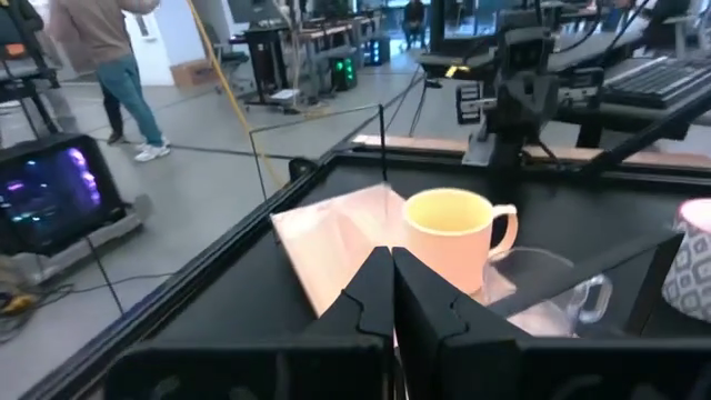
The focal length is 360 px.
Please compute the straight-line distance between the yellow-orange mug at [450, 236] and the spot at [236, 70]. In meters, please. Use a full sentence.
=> The 3D distance between the yellow-orange mug at [450, 236] and the spot at [236, 70] comes to 6.30 meters.
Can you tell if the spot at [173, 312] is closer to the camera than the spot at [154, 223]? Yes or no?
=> yes
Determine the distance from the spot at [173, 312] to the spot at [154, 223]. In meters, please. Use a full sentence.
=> The spot at [173, 312] and the spot at [154, 223] sit about 2.38 meters from each other.
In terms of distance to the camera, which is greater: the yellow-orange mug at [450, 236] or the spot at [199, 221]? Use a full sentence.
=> In terms of distance to the camera, between the yellow-orange mug at [450, 236] and the spot at [199, 221] the larger belongs to the spot at [199, 221].
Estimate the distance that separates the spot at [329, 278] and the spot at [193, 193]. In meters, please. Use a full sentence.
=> As the crow flies, the spot at [329, 278] to the spot at [193, 193] is 2.80 meters.
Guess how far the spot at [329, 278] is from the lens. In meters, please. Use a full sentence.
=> From the lens, the spot at [329, 278] is about 0.42 meters away.
